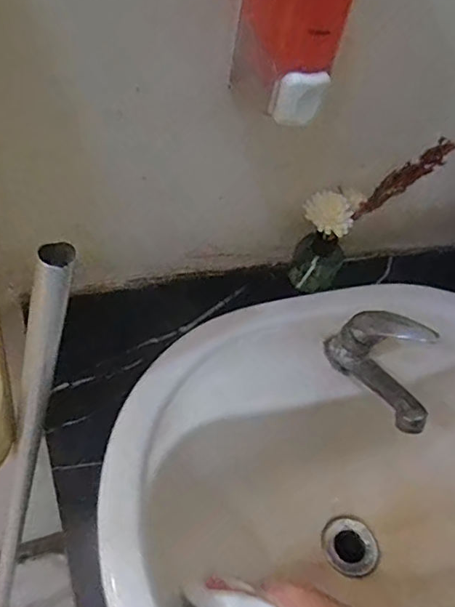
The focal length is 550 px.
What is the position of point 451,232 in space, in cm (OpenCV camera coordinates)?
(24.8, -7.7, 62.5)

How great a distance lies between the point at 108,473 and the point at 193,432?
8.2 centimetres

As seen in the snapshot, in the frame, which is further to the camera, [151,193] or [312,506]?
[312,506]

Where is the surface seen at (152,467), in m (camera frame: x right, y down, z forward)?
(-0.061, 0.135, 0.439)

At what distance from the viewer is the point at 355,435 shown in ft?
2.046

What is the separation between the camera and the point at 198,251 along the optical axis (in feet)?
1.863

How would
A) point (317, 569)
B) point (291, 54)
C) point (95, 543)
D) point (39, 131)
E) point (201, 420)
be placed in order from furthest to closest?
point (317, 569)
point (201, 420)
point (39, 131)
point (95, 543)
point (291, 54)

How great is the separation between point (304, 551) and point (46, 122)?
488mm

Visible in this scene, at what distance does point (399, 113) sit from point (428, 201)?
0.405ft

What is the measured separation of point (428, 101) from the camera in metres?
0.503

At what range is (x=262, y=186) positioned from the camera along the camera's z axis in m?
0.516

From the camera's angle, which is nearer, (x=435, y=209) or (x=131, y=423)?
(x=131, y=423)

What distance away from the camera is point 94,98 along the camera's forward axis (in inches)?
17.06

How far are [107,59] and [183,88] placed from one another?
0.060 m

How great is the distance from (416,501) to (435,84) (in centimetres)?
42.1

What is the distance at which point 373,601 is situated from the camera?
559 mm

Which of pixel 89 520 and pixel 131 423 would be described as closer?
pixel 89 520

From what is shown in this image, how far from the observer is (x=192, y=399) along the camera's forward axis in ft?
1.605

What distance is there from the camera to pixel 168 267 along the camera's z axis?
0.571m

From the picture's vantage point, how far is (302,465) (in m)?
0.614

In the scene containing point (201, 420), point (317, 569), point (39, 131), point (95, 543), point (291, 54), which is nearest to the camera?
point (291, 54)

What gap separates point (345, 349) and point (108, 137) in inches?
11.21

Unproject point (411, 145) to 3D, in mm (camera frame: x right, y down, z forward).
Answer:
(171, -147, 530)
